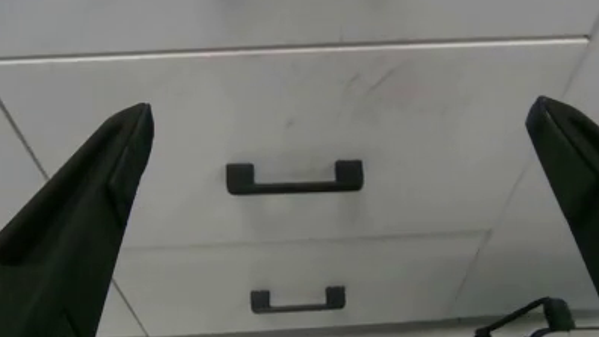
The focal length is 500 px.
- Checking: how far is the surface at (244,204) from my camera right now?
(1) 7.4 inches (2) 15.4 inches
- 2
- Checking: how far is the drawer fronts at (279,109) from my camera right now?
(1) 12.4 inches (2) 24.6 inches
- 1
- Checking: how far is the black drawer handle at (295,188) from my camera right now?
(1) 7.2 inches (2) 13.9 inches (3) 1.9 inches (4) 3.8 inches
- 2
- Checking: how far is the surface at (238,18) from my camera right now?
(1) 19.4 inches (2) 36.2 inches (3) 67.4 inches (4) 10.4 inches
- 4
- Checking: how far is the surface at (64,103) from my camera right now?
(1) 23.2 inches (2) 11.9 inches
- 2
